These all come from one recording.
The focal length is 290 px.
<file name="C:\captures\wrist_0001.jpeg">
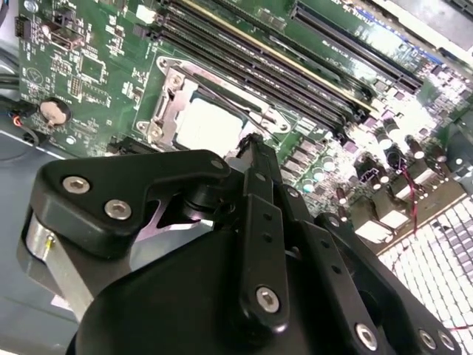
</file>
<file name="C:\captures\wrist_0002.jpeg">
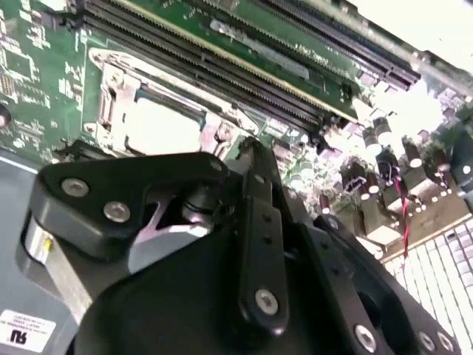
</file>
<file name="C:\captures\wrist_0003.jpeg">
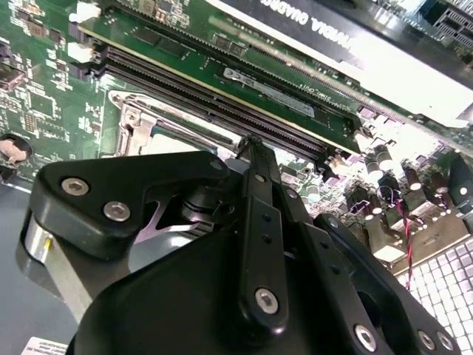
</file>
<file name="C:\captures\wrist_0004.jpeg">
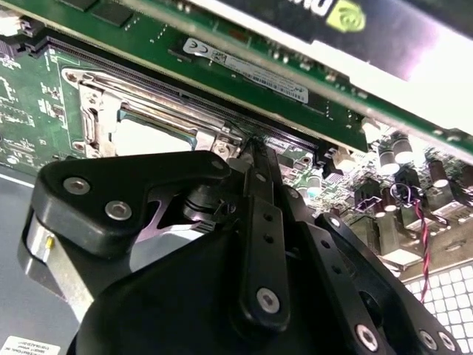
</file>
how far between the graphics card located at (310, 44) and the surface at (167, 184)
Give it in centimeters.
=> 6.6 cm
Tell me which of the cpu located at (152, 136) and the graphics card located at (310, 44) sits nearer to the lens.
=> the graphics card
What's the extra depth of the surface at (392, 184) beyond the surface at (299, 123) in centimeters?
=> 6.2 cm
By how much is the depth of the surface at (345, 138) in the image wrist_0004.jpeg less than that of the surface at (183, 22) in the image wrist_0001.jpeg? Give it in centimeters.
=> 7.1 cm
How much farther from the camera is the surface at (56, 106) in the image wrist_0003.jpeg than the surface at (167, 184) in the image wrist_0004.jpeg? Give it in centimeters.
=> 9.0 cm
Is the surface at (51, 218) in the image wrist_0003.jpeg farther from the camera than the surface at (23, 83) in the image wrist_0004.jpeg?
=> no
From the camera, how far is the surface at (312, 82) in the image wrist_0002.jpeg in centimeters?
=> 13.0 cm
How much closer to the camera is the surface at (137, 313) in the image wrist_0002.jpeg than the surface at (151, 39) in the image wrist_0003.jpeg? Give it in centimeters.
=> 7.2 cm
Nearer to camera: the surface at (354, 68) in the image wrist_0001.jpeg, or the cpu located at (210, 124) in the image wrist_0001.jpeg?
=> the surface at (354, 68) in the image wrist_0001.jpeg
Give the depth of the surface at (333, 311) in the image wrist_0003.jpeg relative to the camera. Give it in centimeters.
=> 7.0 cm
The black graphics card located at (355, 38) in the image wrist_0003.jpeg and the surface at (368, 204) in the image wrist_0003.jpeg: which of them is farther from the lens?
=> the surface at (368, 204) in the image wrist_0003.jpeg
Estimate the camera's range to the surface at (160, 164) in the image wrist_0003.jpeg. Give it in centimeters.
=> 9.9 cm
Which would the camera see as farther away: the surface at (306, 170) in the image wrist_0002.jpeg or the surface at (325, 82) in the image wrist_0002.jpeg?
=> the surface at (306, 170) in the image wrist_0002.jpeg
